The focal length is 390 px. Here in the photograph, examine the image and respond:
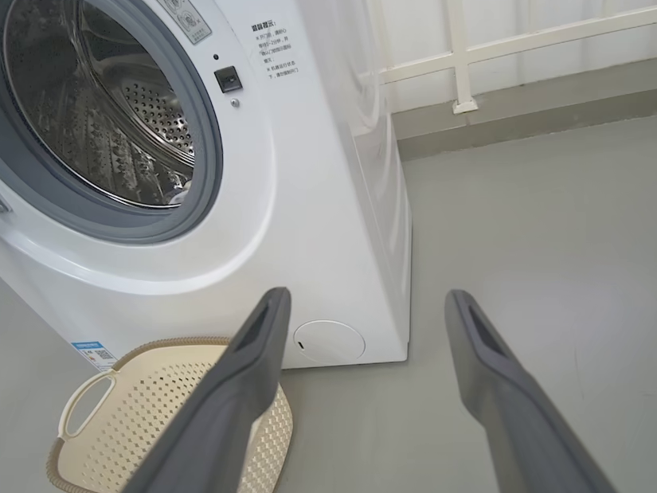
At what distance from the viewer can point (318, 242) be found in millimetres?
453

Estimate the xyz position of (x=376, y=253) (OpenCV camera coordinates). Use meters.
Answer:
(0.057, 0.009, 0.459)

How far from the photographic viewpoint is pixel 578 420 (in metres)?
0.44

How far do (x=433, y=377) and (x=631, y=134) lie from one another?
31.70 inches

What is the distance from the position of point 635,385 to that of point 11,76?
859mm

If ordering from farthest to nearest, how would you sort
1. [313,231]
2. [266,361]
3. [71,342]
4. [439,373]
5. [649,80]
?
1. [649,80]
2. [71,342]
3. [439,373]
4. [313,231]
5. [266,361]

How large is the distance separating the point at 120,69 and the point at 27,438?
682 mm

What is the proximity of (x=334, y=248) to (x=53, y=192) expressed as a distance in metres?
0.38

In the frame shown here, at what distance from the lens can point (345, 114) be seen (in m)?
0.40

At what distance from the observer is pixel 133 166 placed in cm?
73.2

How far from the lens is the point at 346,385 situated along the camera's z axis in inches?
23.29

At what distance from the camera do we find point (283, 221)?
1.455 ft

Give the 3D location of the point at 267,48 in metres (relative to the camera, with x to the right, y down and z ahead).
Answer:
(-0.053, -0.171, 0.335)

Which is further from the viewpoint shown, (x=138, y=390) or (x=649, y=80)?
(x=649, y=80)

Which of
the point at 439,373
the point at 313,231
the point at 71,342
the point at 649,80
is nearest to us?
the point at 313,231

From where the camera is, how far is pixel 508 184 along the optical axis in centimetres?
87.1

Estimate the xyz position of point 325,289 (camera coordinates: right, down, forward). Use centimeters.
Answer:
(-0.3, 5.5, 49.7)

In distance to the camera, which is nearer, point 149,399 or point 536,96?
point 149,399

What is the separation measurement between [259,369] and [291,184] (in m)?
0.35

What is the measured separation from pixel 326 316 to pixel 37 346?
832 mm

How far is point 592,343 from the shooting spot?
1.669 ft

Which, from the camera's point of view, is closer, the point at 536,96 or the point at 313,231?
the point at 313,231

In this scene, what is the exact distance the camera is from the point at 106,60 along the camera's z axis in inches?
26.58
